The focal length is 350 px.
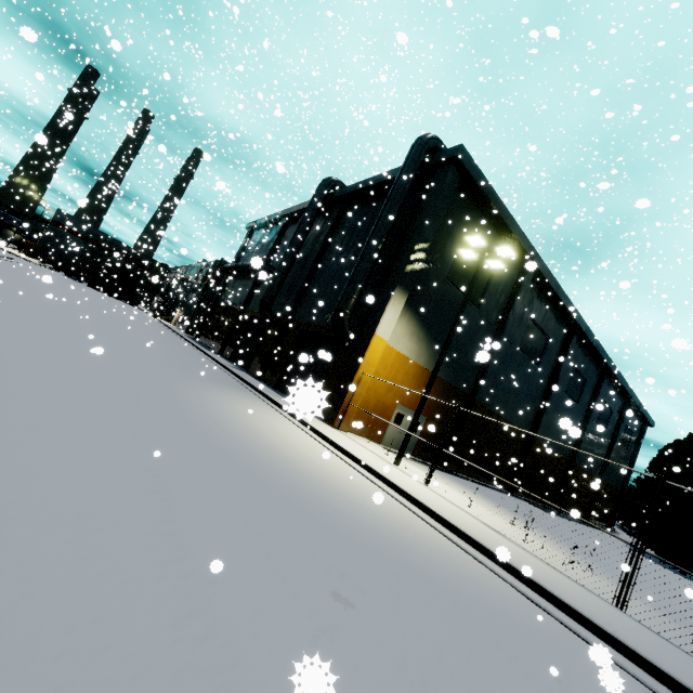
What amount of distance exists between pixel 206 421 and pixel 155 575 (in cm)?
577

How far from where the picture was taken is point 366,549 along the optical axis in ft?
17.4

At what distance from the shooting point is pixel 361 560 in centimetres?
486

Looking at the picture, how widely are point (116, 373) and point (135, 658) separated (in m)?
8.50

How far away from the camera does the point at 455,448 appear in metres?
22.4

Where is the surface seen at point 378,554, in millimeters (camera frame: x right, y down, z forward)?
(487, 3177, 5281)

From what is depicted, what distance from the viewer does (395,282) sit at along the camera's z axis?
17500 millimetres

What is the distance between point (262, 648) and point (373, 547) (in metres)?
3.14

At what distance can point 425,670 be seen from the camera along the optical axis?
10.6ft

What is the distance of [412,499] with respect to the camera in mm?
9359

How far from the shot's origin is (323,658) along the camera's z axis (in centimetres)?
281

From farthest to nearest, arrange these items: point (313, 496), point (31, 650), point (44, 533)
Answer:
point (313, 496)
point (44, 533)
point (31, 650)

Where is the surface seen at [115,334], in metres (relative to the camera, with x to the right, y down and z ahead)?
(-10.88, -0.59, 16.31)

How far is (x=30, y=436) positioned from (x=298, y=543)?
3.48 metres

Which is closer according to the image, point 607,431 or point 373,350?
point 373,350

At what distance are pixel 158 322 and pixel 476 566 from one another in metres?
49.2

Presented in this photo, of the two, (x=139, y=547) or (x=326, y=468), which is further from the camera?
(x=326, y=468)

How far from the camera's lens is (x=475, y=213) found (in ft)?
67.8

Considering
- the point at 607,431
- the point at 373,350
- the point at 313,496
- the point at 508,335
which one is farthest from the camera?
the point at 607,431

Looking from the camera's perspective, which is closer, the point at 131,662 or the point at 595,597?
the point at 131,662

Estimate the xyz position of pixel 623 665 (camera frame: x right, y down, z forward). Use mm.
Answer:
(4195, 4835, 5254)

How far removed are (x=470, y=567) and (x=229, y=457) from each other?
5062 mm

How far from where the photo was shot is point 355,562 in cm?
473
